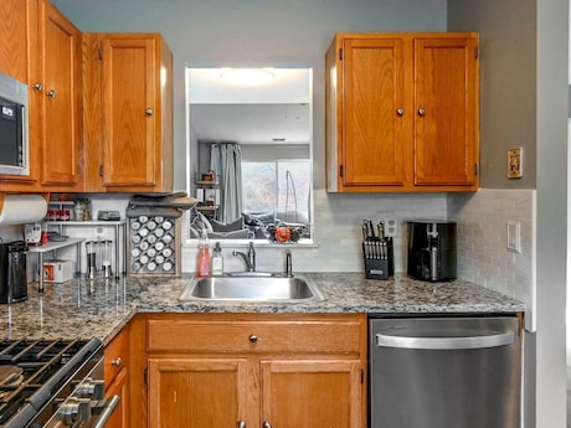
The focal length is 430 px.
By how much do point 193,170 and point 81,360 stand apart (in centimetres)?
163

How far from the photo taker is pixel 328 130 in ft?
8.17

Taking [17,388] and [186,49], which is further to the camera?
[186,49]

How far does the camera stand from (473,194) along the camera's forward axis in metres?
2.34

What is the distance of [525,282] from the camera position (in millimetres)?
1917

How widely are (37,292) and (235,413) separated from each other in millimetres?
1110

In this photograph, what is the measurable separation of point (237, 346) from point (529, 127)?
5.07 ft

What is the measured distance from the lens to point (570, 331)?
4.53 metres

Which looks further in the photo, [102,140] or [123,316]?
[102,140]

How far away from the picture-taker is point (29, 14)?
1.61 metres

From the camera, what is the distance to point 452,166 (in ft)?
7.45

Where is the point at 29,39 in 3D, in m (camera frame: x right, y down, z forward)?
(-1.03, -0.70, 1.61)

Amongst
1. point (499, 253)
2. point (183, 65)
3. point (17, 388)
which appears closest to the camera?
point (17, 388)

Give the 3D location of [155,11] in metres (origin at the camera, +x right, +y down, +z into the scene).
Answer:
(-0.76, -1.19, 2.42)

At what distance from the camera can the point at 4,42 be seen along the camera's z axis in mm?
1439

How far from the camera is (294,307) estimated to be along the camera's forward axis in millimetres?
1862

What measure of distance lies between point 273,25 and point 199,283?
1555mm

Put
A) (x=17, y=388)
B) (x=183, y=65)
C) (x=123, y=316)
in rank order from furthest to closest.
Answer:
(x=183, y=65) → (x=123, y=316) → (x=17, y=388)

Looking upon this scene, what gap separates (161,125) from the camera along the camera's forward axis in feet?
7.11

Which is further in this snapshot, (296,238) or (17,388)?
(296,238)

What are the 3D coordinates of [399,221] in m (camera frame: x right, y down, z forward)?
(0.66, 0.04, 2.61)

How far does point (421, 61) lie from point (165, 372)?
1939 mm

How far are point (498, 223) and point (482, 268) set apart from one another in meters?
0.26
